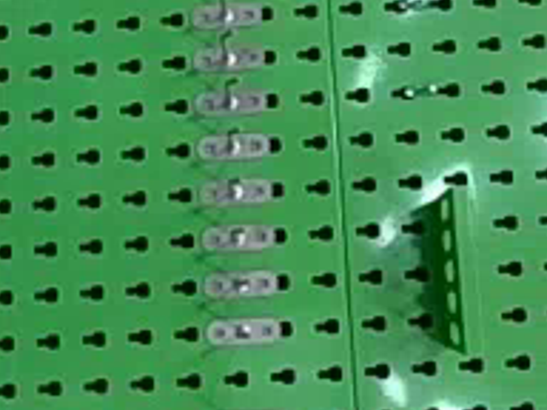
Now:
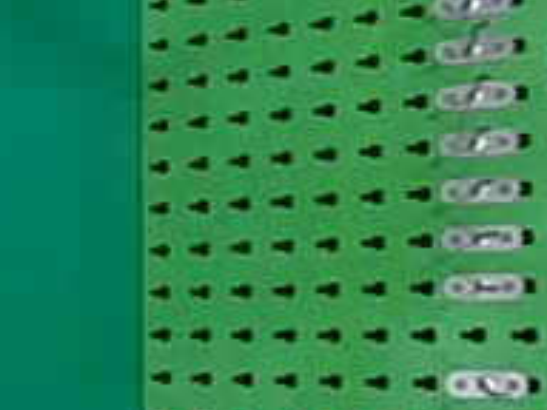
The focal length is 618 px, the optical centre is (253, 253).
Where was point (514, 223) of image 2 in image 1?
[270, 269]
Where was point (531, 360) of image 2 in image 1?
[289, 399]
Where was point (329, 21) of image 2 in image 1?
[92, 66]
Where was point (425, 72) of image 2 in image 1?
[187, 122]
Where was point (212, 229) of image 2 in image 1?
out of view
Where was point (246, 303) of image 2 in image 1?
[8, 356]
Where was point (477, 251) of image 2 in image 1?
[237, 297]
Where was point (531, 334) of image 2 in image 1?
[288, 375]
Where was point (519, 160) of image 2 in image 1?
[274, 209]
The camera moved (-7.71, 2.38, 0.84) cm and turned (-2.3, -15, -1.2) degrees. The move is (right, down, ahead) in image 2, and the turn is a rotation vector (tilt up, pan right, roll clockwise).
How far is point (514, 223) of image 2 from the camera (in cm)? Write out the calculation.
Match in image 1: (270, 269)
Lens distortion: small
Corrected for the turn = (270, 269) rotated by (2.3, 15, 1.2) degrees = (437, 246)
Parallax in x = 437 - 514 = -77 px
Pixels from centre = 437 - 253 = 184 px
Depth = (focal length · move right - pixels from centre · move ahead) / parallax = (618 · (-7.71) - 184 · 0.84) / (-77) = (-4764.78 - 154.56) / (-77) = -4919.34 / (-77) = 63.9 cm
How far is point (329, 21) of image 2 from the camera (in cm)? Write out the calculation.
Match in image 1: (92, 66)
Lens distortion: small
Corrected for the turn = (92, 66) rotated by (2.3, 15, 1.2) degrees = (260, 43)
Parallax in x = 260 - 329 = -69 px
Pixels from centre = 260 - 253 = 7 px
Depth = (focal length · move right - pixels from centre · move ahead) / parallax = (618 · (-7.71) - 7 · 0.84) / (-69) = (-4764.78 - 5.88) / (-69) = -4770.66 / (-69) = 69.1 cm
